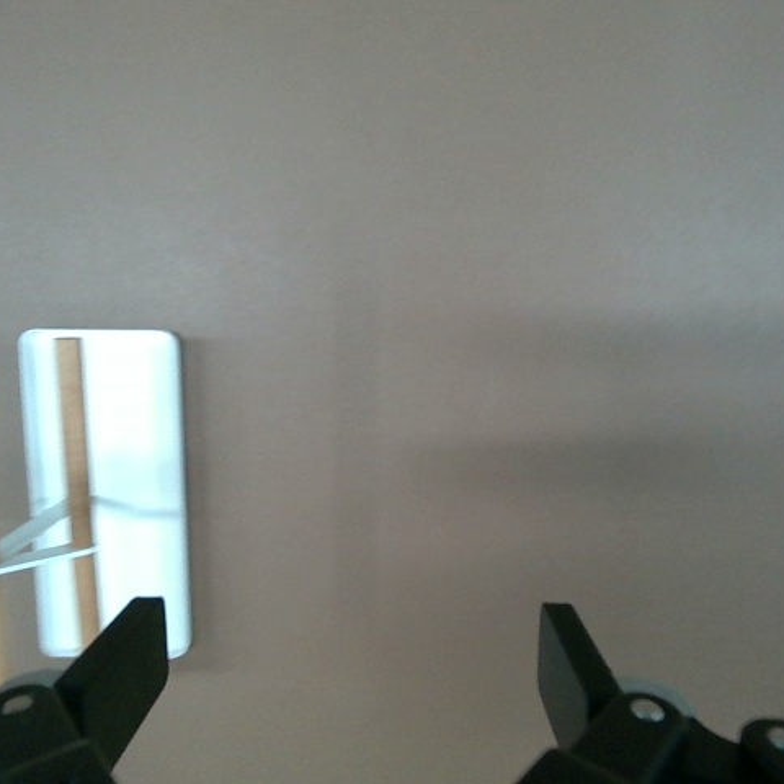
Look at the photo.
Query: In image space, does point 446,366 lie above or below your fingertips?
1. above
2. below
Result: 1. above
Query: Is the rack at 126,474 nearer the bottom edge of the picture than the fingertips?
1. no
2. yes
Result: 1. no
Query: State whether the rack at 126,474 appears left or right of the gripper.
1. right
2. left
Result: 2. left
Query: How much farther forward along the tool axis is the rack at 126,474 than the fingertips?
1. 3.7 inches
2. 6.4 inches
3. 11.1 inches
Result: 3. 11.1 inches
